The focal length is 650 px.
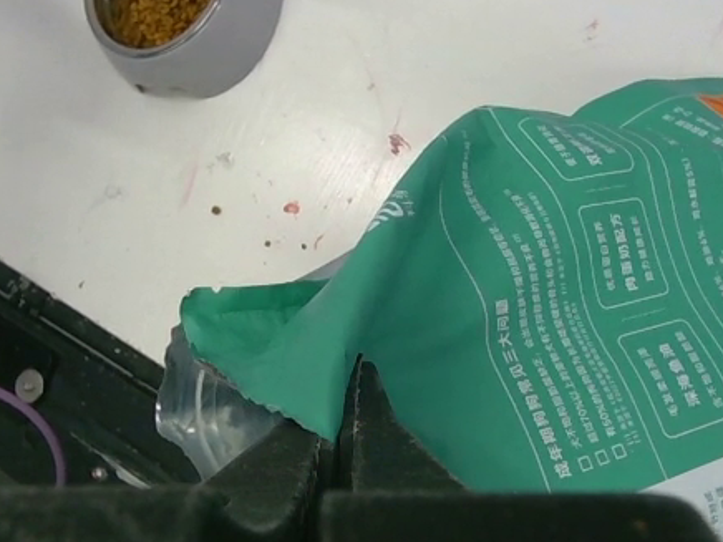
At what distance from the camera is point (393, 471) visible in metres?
0.08

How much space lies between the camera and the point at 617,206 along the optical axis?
0.681ft

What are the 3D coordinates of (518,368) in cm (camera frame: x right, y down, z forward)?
(4.4, 2.7, 18.1)

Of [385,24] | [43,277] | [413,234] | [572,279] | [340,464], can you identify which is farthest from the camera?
[43,277]

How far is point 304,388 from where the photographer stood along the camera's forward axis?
0.12 m

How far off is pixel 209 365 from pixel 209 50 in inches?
15.75

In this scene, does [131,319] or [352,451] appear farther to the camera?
[131,319]

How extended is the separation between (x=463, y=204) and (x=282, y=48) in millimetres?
371

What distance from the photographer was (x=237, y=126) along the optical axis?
0.52 meters

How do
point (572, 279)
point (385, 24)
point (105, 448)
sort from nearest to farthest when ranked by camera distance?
point (572, 279) < point (385, 24) < point (105, 448)

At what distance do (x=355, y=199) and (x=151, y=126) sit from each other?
19.9 cm

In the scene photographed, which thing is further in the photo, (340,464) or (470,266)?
(470,266)

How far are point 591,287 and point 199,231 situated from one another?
0.38 metres

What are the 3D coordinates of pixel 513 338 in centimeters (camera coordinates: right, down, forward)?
(4.3, 1.9, 18.4)

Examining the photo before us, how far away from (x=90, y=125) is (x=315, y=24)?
0.22 meters

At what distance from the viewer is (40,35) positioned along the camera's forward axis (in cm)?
61.0

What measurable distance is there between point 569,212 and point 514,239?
0.02 m

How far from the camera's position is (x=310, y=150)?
49.6cm

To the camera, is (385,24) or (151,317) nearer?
(385,24)

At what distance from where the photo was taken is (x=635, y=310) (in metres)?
0.20

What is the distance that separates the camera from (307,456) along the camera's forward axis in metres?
0.09

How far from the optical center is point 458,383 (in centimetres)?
17.4

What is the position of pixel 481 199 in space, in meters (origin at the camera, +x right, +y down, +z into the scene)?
(0.036, -0.021, 0.196)
